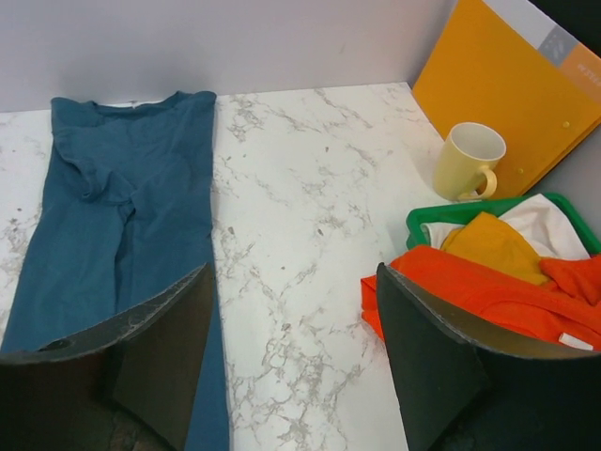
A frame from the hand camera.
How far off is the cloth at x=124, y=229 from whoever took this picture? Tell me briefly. I'd say 19.9 inches.
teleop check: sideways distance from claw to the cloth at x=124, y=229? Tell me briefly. Around 9.3 inches left.
